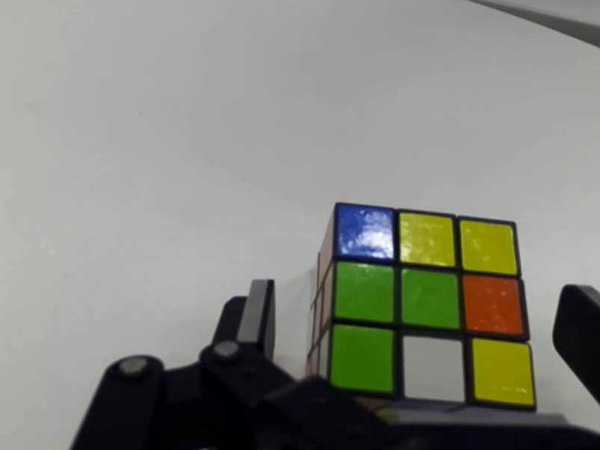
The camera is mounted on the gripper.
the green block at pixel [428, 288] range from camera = 136 mm
